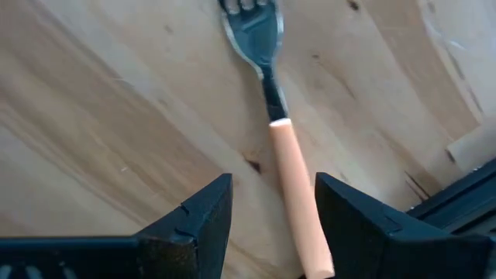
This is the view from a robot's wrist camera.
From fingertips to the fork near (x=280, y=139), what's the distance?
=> 0.028 m
